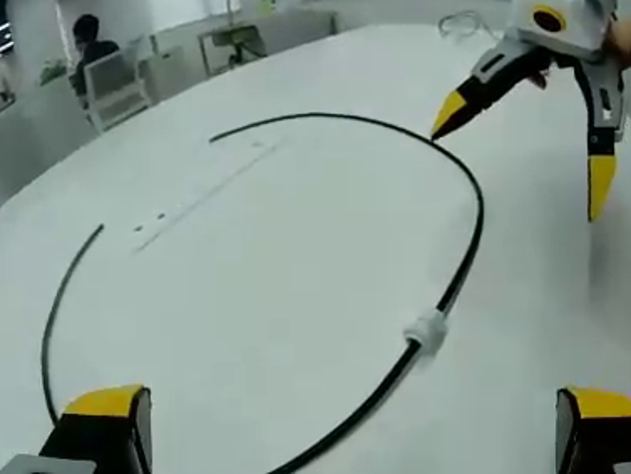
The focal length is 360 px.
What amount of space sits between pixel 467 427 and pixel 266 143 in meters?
0.491

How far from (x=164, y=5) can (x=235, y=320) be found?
14.216ft

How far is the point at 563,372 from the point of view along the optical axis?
7.57 inches

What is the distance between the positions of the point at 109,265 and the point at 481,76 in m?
0.440

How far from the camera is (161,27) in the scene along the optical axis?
134.70 inches

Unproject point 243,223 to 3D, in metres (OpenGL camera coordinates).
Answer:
(-0.080, 0.015, -0.390)

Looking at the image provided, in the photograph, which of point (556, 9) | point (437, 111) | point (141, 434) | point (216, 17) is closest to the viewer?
point (141, 434)

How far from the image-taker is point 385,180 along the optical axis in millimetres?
416

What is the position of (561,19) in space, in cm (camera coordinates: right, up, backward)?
(17.1, 15.8, -17.2)

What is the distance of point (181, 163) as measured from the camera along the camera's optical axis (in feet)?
1.821

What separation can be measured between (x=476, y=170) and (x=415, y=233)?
0.152m

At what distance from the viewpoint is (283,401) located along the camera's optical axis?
0.224 metres

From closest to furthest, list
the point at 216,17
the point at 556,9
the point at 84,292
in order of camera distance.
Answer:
1. the point at 556,9
2. the point at 84,292
3. the point at 216,17

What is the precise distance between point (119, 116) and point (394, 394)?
2793 mm

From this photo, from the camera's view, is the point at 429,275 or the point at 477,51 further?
the point at 477,51

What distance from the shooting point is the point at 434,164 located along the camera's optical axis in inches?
16.88

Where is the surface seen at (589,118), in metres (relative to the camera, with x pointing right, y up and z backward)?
(0.206, 0.092, -0.199)

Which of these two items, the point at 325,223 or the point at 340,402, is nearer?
the point at 340,402

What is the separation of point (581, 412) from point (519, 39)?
296 mm

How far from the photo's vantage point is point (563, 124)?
0.494 m

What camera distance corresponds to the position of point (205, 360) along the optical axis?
0.844ft

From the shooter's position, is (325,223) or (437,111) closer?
(325,223)

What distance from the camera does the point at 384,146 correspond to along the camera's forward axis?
1.593 ft
